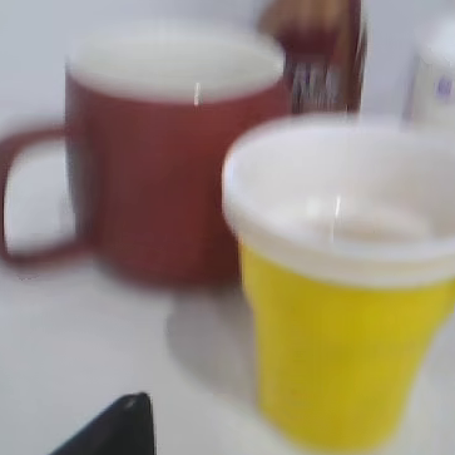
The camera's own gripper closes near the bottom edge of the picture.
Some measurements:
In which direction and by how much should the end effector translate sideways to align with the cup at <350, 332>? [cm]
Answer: 1.1 centimeters right
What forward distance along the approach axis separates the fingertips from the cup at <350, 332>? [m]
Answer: 0.030 meters
